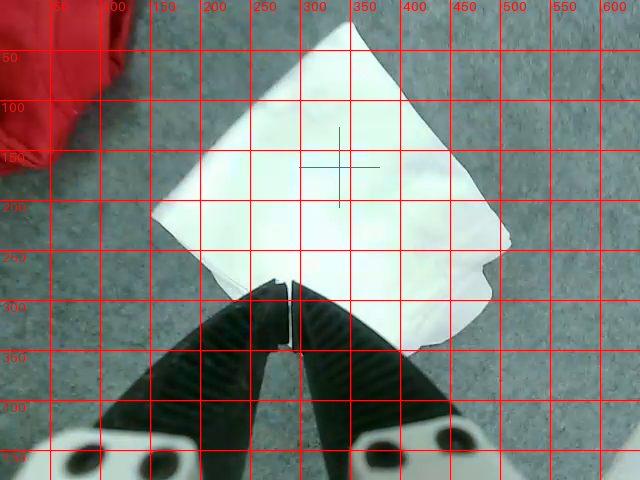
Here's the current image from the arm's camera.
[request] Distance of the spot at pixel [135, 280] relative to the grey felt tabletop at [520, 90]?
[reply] 10.1 inches
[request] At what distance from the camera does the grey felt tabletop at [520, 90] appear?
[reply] 11.3 inches
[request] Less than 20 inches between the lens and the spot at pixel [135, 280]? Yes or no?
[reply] Yes
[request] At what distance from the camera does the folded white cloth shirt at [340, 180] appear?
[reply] 10.2 inches
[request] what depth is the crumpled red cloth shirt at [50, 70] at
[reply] 7.5 inches
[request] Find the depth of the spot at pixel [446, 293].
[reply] 10.9 inches
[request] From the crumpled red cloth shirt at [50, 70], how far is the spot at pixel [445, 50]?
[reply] 8.1 inches
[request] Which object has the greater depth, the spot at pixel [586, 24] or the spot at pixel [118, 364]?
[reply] The spot at pixel [586, 24]
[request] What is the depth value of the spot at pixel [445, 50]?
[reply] 10.5 inches
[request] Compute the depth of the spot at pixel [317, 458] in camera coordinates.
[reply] 11.7 inches
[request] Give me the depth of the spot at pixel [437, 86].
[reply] 10.7 inches
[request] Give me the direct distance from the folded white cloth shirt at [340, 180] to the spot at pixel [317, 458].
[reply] 7.1 inches
